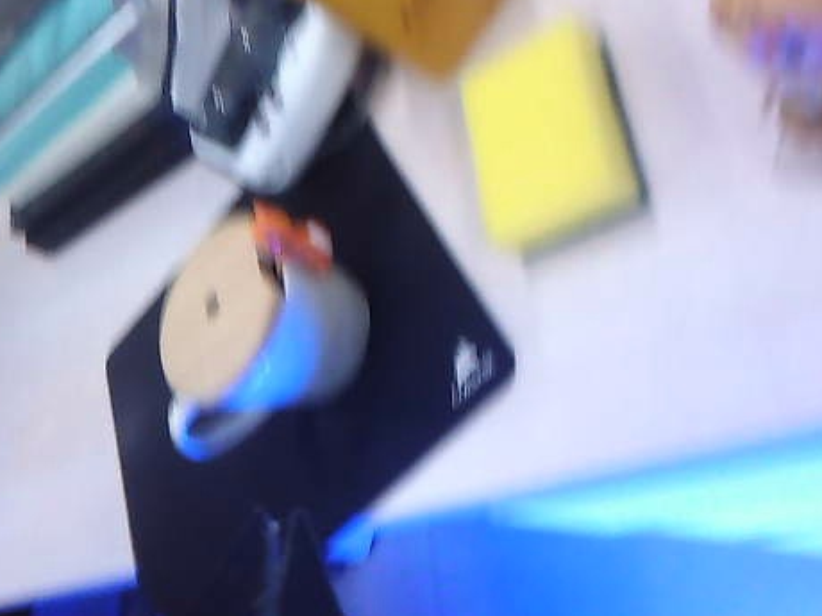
If this photo were rotated 90 degrees counterclockwise, would the small figurine at 817,8 be below or above the sponge at 554,163? Answer: above
Of the two ends of the x-interval covering the sponge at 554,163 and the small figurine at 817,8, which, right or left, is set by the small figurine at 817,8? Answer: right
If two balls were rolled at equal speed straight from the camera, one to the sponge at 554,163 and one to the small figurine at 817,8, which object would be hit later, the sponge at 554,163 or the small figurine at 817,8? Answer: the sponge
